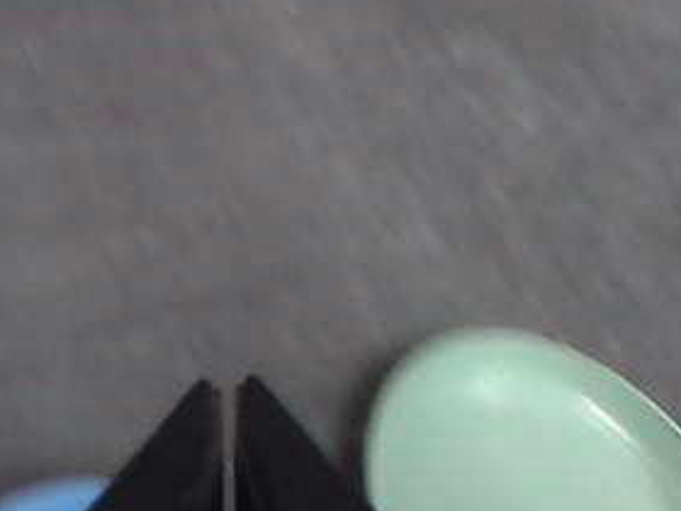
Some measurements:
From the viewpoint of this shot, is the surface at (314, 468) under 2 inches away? Nope
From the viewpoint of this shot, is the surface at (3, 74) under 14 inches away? Nope
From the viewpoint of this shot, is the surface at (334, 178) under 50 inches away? Yep
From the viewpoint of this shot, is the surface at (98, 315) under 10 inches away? Nope
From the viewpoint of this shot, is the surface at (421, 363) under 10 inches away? Nope
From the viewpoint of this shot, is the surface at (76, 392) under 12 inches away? Nope
